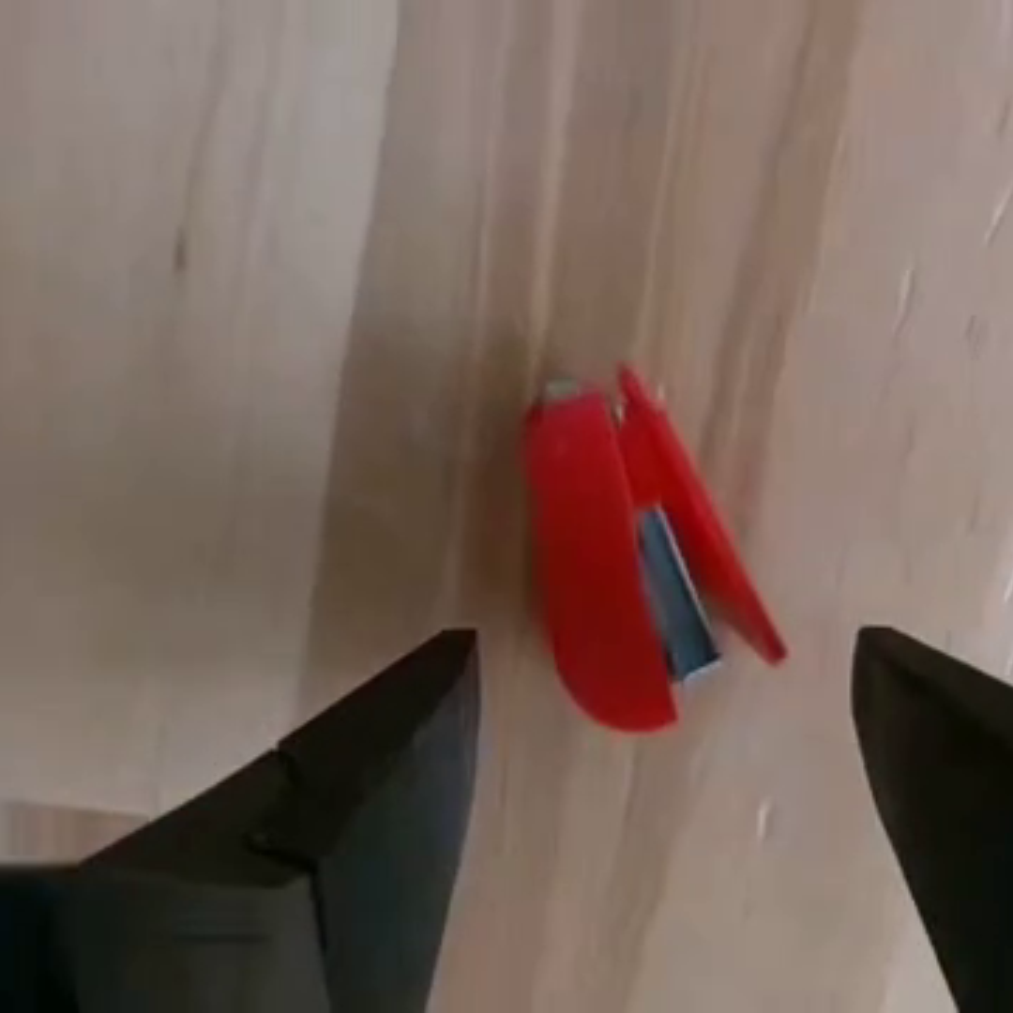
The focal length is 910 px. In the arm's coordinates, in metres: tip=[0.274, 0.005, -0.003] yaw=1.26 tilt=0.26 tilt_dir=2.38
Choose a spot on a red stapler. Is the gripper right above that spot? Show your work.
Red stapler: pixel (640, 566)
Spot straight below the gripper: (684, 663)
Gap right in the picture ≈ -0.006 m
Gap up in the picture ≈ 0.012 m
Picture right, in the arm's axes = (cos(yaw), sin(yaw)) = (cos(1.26), sin(1.26)) = (0.306, 0.952)
Picture up, in the arm's axes = (-sin(yaw), cos(yaw)) = (-0.952, 0.306)
Move = gap right * picture right + gap up * picture up = -0.006 * (0.306, 0.952) + 0.012 * (-0.952, 0.306) = (-0.013, -0.002) m
Target = tip + move = (0.274, 0.005) + (-0.013, -0.002) = (0.261, 0.003) m
Distance to move = sqrt((-0.013)^2 + (-0.002)^2) = 0.013 m
Lined up (within 0.02 m)? 0.013 < 0.02, so yes
